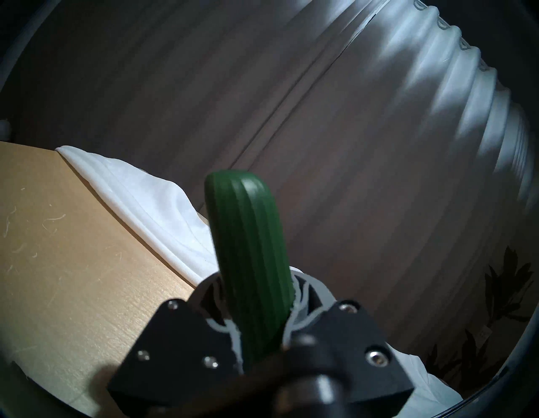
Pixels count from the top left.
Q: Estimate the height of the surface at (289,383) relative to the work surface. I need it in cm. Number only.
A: 9.7
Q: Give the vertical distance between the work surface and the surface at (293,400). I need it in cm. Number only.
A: 9.7
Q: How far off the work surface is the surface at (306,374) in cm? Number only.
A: 10.1
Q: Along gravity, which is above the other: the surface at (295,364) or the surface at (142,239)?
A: surface at (295,364)
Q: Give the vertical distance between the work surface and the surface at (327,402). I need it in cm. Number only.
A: 10.2
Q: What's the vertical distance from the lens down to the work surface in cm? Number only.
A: 13.2
